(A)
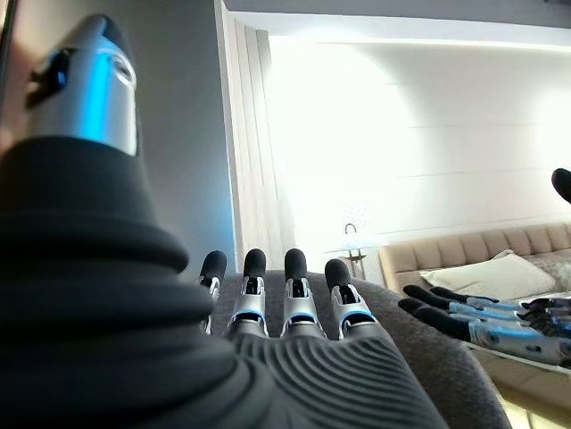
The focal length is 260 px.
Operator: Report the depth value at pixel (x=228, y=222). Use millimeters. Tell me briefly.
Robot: The camera's distance to pixel (x=228, y=222) comes out to 824mm.
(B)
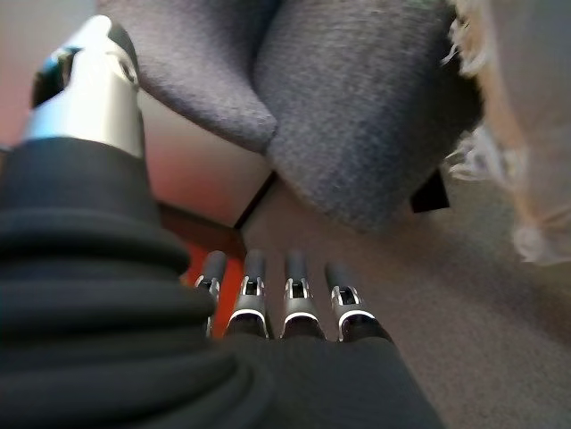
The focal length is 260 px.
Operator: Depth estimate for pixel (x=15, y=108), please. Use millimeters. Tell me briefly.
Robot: The image puts pixel (x=15, y=108) at a depth of 719mm.
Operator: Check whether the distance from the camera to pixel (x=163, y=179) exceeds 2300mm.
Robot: no
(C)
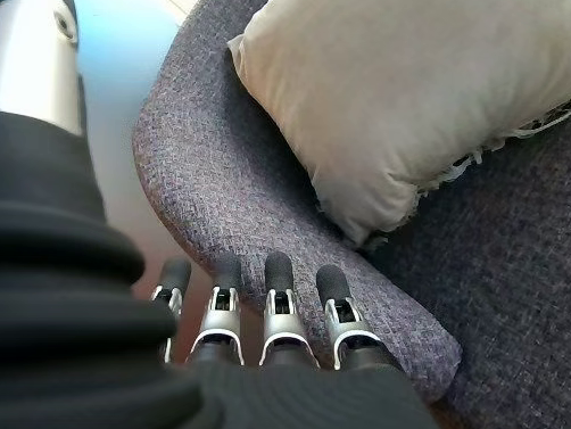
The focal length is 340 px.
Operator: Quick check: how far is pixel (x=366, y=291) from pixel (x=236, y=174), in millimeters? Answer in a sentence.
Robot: The direct distance between pixel (x=366, y=291) and pixel (x=236, y=174) works out to 209mm.
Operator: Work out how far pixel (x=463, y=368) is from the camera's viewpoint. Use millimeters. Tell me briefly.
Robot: Measured from the camera, pixel (x=463, y=368) is 315mm away.
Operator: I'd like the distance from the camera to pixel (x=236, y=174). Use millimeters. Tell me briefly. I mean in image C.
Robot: The range from the camera to pixel (x=236, y=174) is 430mm.
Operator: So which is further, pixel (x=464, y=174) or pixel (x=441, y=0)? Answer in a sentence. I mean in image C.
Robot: Measured from the camera, the farther of pixel (x=464, y=174) and pixel (x=441, y=0) is pixel (x=464, y=174).
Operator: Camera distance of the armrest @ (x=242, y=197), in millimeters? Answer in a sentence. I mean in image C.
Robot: Relative to the camera, the armrest @ (x=242, y=197) sits at a depth of 391mm.
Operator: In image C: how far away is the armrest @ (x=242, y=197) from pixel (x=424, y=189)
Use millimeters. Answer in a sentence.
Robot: The real-world distance between pixel (x=424, y=189) and the armrest @ (x=242, y=197) is approximately 215mm.
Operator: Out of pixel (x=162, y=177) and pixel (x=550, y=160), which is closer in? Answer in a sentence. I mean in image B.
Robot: Comparing pixel (x=162, y=177) with pixel (x=550, y=160), the nearer to the camera is pixel (x=550, y=160).
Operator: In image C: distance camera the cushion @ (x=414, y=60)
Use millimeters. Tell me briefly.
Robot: The distance from the camera to the cushion @ (x=414, y=60) is 364mm.
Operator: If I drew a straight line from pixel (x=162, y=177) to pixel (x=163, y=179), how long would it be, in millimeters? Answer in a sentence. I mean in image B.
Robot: The vector from pixel (x=162, y=177) to pixel (x=163, y=179) has a length of 8mm.
